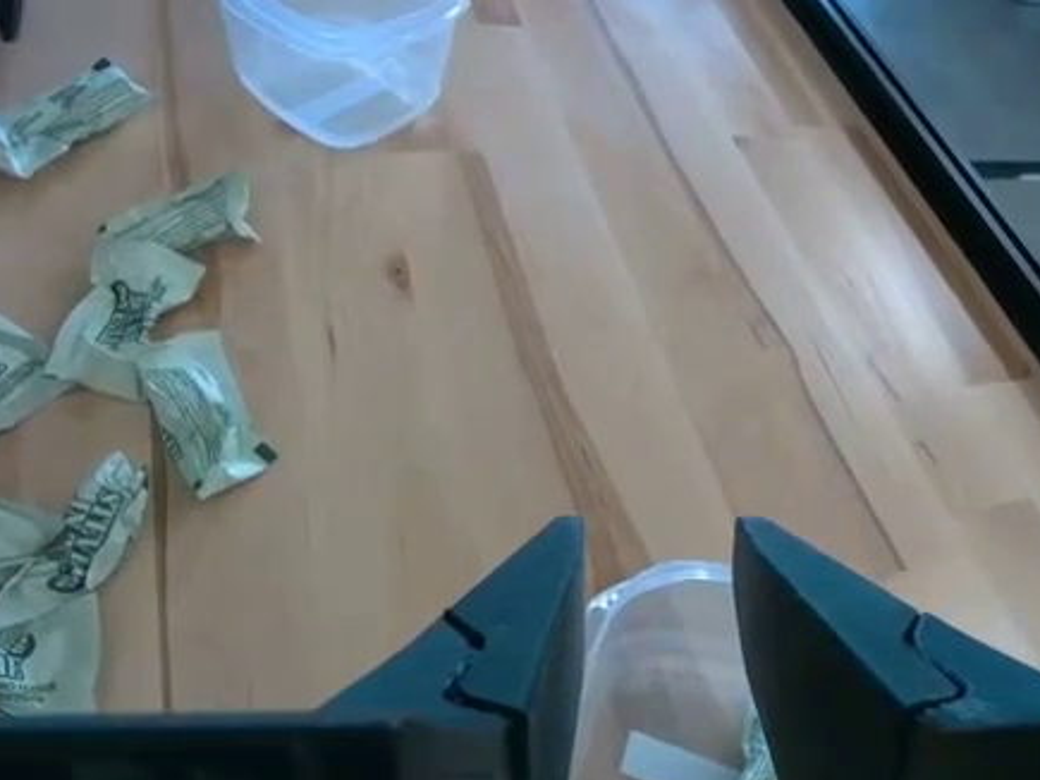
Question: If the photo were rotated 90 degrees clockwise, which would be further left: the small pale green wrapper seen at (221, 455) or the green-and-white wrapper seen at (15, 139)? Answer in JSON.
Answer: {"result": "the small pale green wrapper"}

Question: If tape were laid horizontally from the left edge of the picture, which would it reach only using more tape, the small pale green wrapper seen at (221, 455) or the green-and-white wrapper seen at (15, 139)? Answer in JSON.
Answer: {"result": "the small pale green wrapper"}

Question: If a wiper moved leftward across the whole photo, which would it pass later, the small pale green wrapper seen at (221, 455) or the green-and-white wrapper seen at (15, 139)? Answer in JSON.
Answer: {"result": "the green-and-white wrapper"}

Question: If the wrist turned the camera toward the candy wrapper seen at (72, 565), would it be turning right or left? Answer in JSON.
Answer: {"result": "left"}

